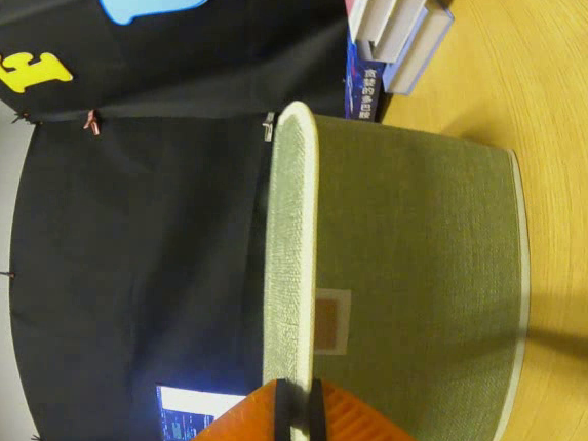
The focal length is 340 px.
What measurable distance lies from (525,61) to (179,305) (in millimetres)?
1124

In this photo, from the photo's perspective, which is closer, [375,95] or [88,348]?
[375,95]

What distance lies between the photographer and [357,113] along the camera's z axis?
524 mm

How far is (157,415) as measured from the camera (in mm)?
945

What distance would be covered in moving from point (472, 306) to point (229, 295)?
3.080 ft

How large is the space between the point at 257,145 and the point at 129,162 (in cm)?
50.6

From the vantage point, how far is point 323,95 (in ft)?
3.474

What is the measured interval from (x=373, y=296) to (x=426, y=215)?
0.205 ft

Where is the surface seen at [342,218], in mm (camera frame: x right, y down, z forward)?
(25, -1, 176)

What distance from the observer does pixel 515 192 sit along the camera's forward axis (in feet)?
0.657

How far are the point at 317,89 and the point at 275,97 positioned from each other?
149 mm

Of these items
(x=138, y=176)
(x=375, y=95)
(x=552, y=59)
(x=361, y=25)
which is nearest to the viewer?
(x=552, y=59)

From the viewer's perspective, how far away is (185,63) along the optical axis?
3.125ft

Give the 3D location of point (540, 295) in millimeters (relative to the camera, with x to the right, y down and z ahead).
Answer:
(163, 54, 175)

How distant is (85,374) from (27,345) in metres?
0.358

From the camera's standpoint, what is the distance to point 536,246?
0.610 ft

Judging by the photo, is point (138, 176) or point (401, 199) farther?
point (138, 176)

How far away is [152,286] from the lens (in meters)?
1.064

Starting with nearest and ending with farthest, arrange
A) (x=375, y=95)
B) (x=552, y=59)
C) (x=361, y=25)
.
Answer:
(x=552, y=59) → (x=361, y=25) → (x=375, y=95)

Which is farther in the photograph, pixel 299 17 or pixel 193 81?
pixel 193 81

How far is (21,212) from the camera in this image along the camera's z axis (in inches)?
46.30

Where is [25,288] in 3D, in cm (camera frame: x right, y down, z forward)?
(-116.5, 30.6, 108.2)

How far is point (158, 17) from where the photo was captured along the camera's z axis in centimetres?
71.2
